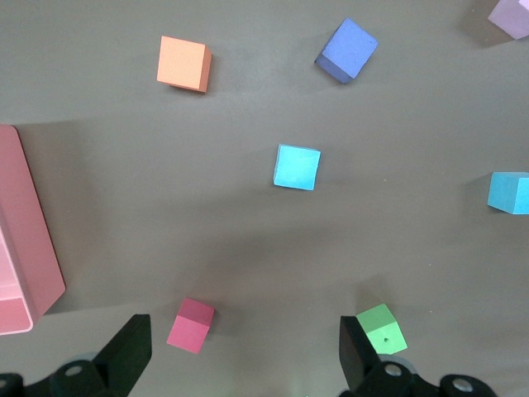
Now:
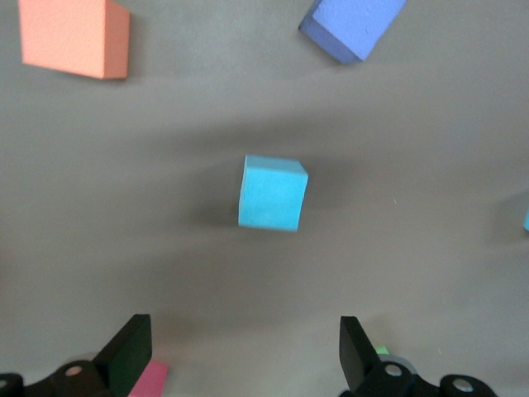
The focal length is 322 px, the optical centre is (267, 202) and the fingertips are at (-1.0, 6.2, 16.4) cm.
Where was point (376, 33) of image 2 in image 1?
[361, 63]
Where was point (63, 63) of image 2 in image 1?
[177, 81]
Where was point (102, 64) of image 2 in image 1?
[199, 82]
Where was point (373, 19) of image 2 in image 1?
[358, 54]
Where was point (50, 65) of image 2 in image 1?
[170, 82]
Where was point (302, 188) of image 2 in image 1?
[317, 160]
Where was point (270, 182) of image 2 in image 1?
[295, 155]
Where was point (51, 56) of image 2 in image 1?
[172, 77]
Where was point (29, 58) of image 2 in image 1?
[160, 78]
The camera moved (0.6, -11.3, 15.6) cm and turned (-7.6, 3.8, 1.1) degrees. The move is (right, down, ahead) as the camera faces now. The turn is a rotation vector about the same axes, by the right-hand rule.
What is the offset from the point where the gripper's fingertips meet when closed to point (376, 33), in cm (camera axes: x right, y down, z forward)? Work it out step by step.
Same point in image 1: (361, 63)
Lens distortion: small
With the camera's turn undone = (361, 63) rotated by (7.6, -3.8, -1.1) degrees = (341, 10)
Shift in x = 341 - 376 = -35 px
Pixels from centre = 341 - 267 = 74 px
Depth = (focal length · move right - pixels from centre · move ahead) / shift = (322 · 0.6 - 74 · 15.6) / (-35) = (193.2 - 1154.4) / (-35) = -961.2 / (-35) = 27.5 cm
Right of the camera ≈ 9.5 cm
Down from the camera ≈ -14.6 cm
From the fingertips = (right, down, depth) - fingertips = (9.5, -14.6, 27.5) - (-1.0, 6.2, 16.4) = (10.5, -20.8, 11.1) cm
Between the fingers? no
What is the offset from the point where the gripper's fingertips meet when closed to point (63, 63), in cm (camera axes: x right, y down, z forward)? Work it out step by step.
Same point in image 1: (177, 81)
Lens distortion: small
With the camera's turn undone = (177, 81) rotated by (7.6, -3.8, -1.1) degrees = (144, 28)
Shift in x = 144 - 63 = 81 px
Pixels from centre = 144 - 267 = -123 px
Depth = (focal length · move right - pixels from centre · move ahead) / shift = (322 · 0.6 - (-123) · 15.6) / 81 = (193.2 - (-1918.8)) / 81 = 2112 / 81 = 26.1 cm
Right of the camera ≈ -16.8 cm
Down from the camera ≈ -11.4 cm
From the fingertips = (right, down, depth) - fingertips = (-16.8, -11.4, 26.1) - (-1.0, 6.2, 16.4) = (-15.8, -17.6, 9.7) cm
Between the fingers? no
